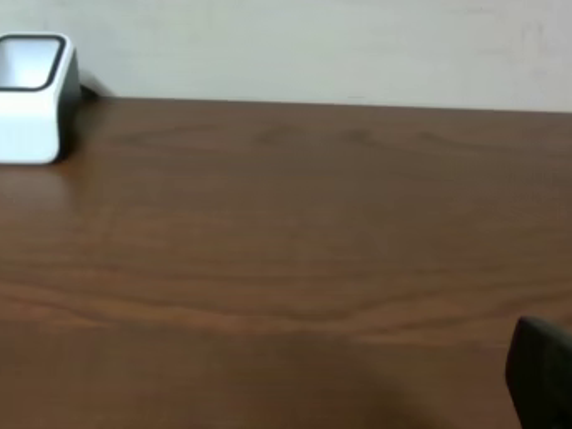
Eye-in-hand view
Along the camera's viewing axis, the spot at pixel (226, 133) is 54 cm out.
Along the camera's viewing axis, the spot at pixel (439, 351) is 33 cm out.
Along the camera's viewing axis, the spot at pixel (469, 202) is 46 cm out.
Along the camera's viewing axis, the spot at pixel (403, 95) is 61 cm out.
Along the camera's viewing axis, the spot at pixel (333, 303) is 35 cm out.
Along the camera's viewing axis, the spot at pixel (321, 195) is 46 cm out.
